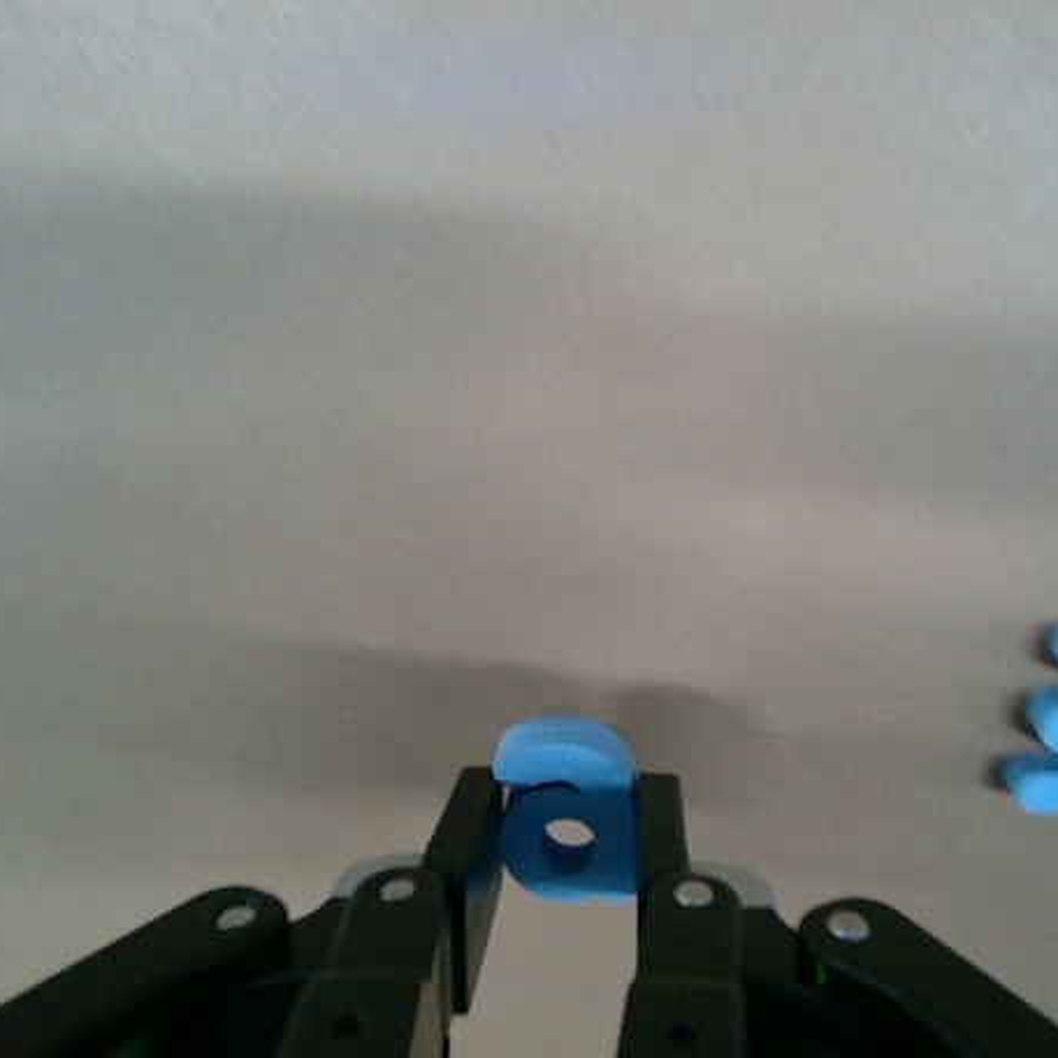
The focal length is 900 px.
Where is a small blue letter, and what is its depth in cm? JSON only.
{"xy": [560, 813], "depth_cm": 14.8}
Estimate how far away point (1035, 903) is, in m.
0.189
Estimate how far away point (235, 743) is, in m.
0.188
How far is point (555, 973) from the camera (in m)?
0.204
